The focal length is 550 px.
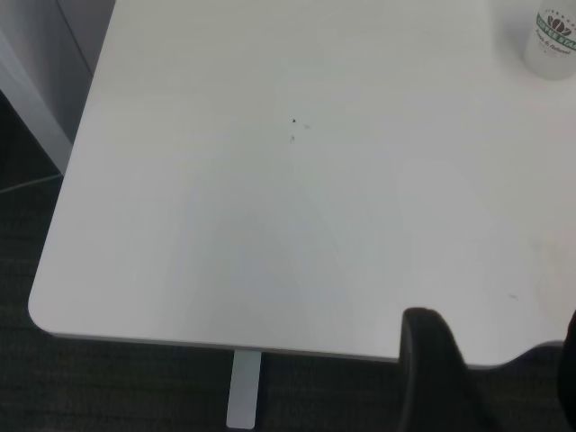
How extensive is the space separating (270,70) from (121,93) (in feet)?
0.51

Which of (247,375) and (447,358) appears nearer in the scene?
(447,358)

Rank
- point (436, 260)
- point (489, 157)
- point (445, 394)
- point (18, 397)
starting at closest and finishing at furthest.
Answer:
1. point (445, 394)
2. point (436, 260)
3. point (489, 157)
4. point (18, 397)

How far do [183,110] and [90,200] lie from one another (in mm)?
130

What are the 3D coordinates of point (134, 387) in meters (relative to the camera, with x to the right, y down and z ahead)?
(-0.347, 0.360, 1.210)

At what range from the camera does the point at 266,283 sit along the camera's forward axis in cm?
48.6

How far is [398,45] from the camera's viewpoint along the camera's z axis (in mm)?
601

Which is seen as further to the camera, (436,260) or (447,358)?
(436,260)

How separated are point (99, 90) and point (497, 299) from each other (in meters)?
0.44

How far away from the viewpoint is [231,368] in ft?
4.03

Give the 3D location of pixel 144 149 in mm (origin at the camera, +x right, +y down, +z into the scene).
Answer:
(-147, -72, 544)

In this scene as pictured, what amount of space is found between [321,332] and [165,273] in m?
0.15

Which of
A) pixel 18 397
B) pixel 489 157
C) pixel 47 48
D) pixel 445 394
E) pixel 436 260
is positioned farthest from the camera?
pixel 18 397

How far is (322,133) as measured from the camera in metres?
0.55

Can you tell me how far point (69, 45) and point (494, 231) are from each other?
21.60 inches

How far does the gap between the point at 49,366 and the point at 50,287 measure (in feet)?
2.81

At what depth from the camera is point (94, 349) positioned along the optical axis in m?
1.25

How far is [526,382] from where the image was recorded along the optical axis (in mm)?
1220

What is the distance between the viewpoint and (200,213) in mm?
515

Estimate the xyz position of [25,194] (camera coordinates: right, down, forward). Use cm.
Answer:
(-68.2, -7.1, 141.6)

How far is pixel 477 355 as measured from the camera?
46.2 centimetres

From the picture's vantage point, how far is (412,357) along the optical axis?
0.334ft

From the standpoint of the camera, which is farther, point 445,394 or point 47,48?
point 47,48
